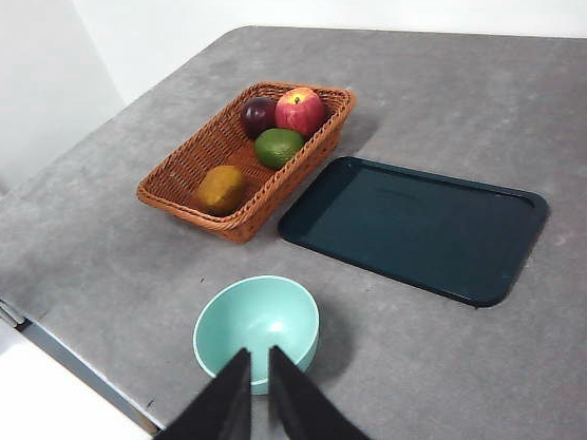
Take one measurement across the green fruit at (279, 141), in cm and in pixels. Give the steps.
True span ≈ 6.2 cm
Endpoints: (259, 162), (292, 129)
Apparent span = sqrt((292 - 259)^2 + (162 - 129)^2) = 47 px
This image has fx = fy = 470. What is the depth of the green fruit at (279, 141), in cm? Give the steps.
Distance from the camera = focal length * true span / apparent span = 470 * 6.2 / 47 = 62.0 cm
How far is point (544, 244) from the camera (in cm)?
48.1
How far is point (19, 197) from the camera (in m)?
0.831
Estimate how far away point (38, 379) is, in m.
0.536
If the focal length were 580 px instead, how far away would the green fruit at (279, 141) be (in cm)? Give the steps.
Distance from the camera = focal length * true span / apparent span = 580 * 6.2 / 47 = 76.5 cm
